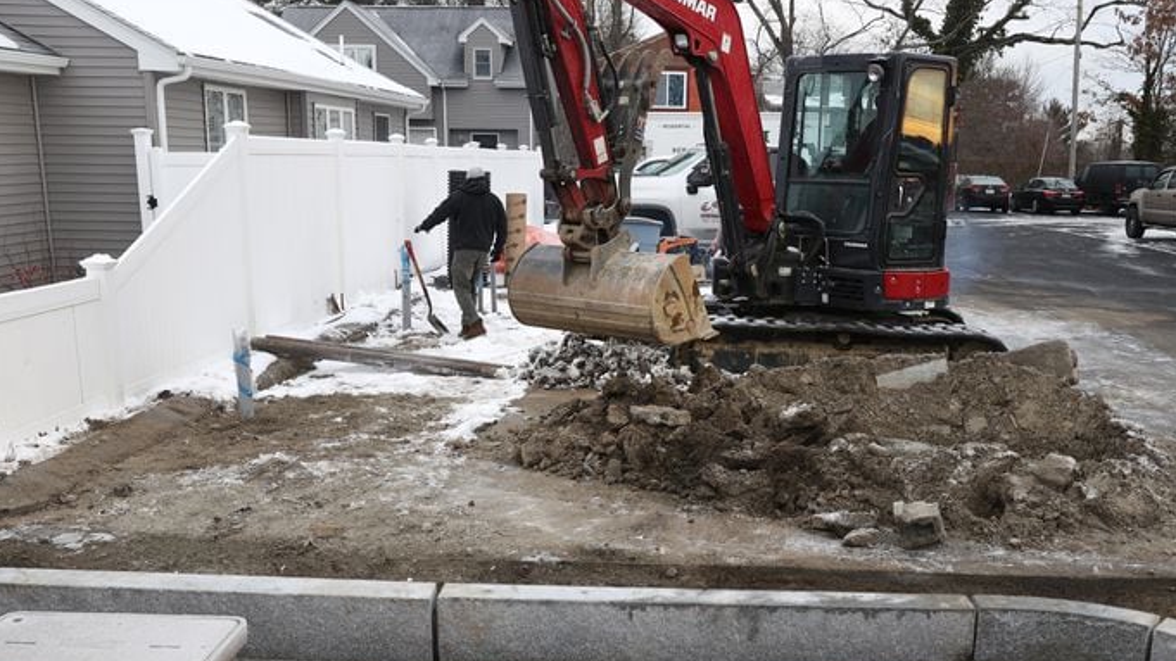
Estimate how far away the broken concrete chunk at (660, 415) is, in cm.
760.5
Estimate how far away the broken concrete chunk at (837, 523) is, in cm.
647.7
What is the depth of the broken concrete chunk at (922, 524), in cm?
616.0
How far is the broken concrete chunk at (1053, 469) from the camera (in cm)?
684.8
